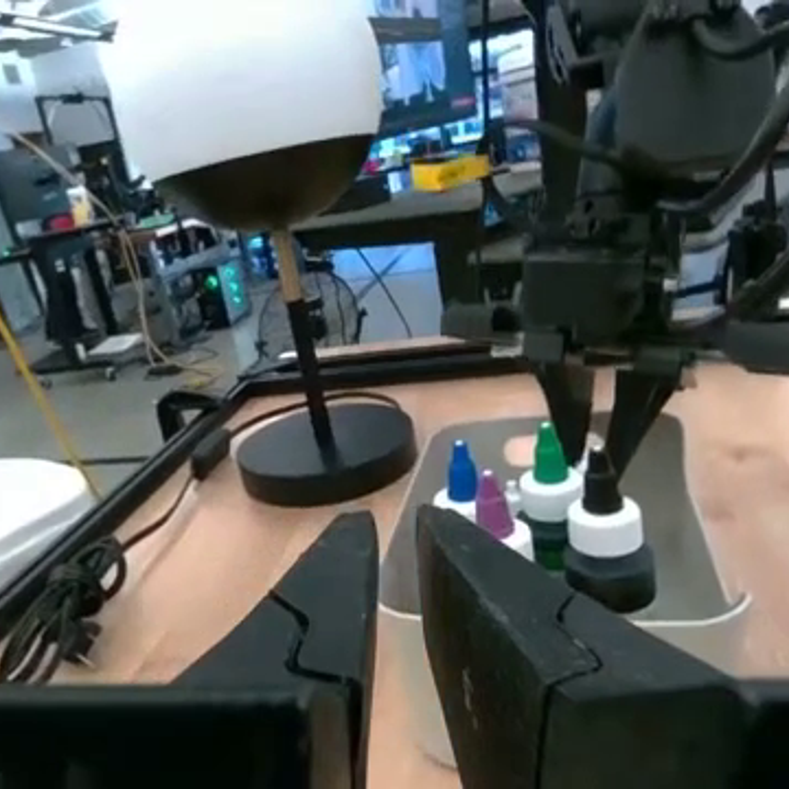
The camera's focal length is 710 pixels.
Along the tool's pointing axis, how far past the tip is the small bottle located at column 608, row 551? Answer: 14.1 centimetres
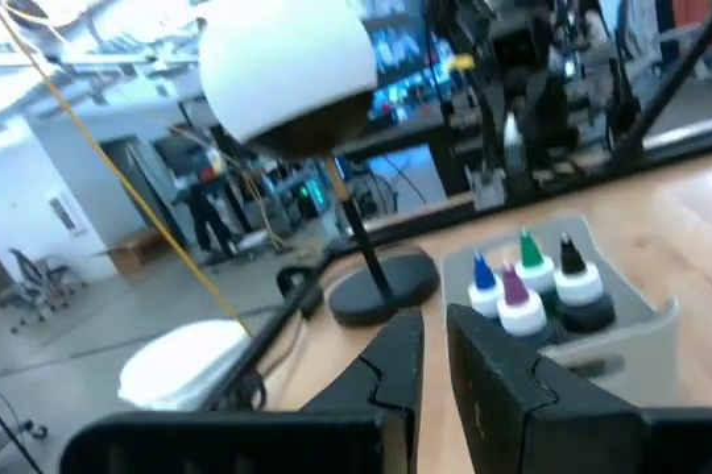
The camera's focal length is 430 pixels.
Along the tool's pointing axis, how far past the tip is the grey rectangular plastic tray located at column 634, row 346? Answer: 11.0 centimetres
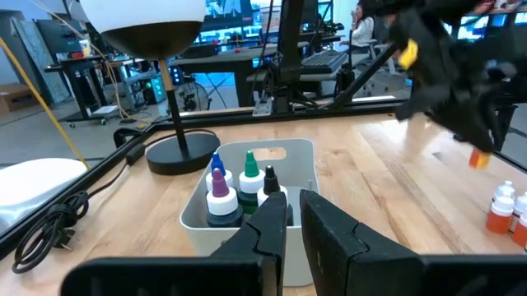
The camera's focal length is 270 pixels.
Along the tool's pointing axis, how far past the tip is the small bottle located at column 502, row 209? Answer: 15.4 centimetres
